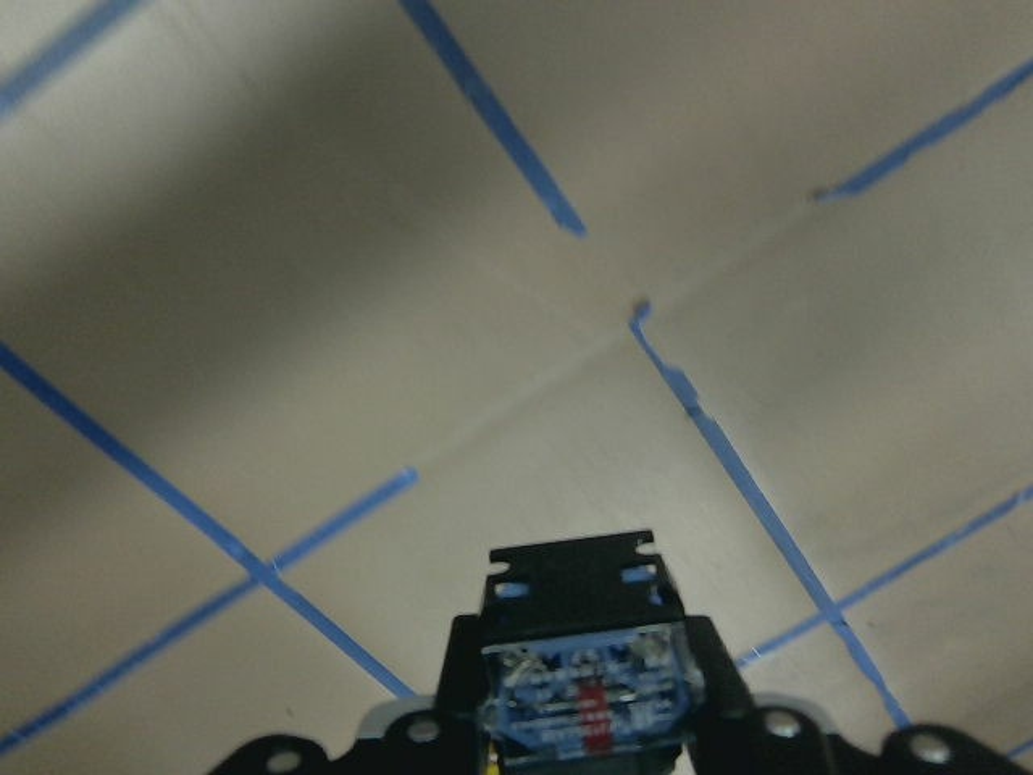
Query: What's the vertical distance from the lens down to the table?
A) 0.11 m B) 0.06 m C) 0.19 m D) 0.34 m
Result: D
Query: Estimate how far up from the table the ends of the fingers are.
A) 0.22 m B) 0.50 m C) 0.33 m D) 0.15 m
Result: A
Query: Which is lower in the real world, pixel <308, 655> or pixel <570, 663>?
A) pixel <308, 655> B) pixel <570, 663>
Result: A
